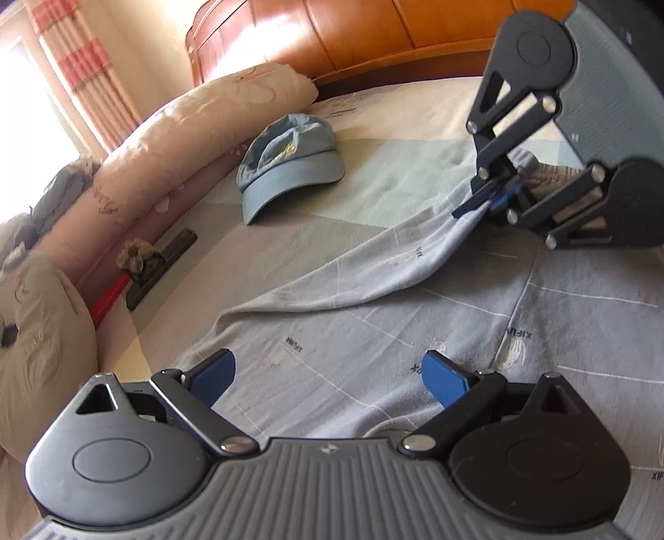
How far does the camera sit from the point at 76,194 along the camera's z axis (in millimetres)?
451

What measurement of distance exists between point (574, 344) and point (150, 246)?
51.0 centimetres

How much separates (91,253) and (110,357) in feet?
0.754

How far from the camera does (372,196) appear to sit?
30.9 cm

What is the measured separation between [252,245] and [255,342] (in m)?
0.145

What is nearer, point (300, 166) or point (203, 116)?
point (300, 166)

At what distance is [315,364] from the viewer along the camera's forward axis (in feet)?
0.650

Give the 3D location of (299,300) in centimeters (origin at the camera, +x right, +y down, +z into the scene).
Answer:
(-2.3, 1.6, 24.3)

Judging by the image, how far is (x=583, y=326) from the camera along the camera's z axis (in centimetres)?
12.5

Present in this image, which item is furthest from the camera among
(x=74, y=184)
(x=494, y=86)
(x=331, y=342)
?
(x=74, y=184)

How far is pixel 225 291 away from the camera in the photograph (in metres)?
0.307

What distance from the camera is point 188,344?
0.906ft

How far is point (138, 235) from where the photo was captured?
527 mm

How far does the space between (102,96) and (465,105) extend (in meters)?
2.212

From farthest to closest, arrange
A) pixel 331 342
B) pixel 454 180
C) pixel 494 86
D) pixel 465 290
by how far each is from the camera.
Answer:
pixel 454 180 > pixel 331 342 > pixel 465 290 > pixel 494 86

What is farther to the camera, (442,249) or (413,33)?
(413,33)

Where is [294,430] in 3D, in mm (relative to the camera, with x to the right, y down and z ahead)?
(-21, 90, 171)

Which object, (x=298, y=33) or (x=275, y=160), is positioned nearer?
(x=275, y=160)

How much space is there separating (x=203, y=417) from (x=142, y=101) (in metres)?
2.430

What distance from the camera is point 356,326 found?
0.204 m

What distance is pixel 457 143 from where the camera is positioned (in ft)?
1.030

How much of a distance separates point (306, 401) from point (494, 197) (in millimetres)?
168

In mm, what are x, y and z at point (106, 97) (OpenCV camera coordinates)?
(-1494, -1233, 1401)
